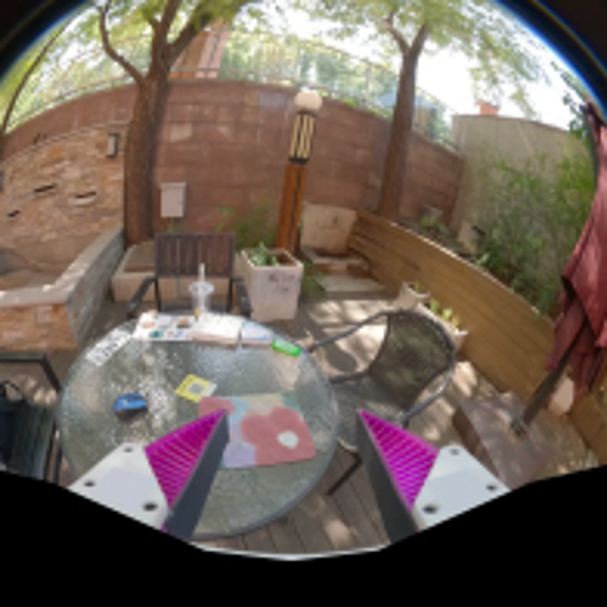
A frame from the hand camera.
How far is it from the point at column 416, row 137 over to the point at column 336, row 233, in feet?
7.8ft
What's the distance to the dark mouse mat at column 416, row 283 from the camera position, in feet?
I can't tell, because I don't see any dark mouse mat.
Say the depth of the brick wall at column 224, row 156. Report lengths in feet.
10.0ft
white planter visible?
Yes
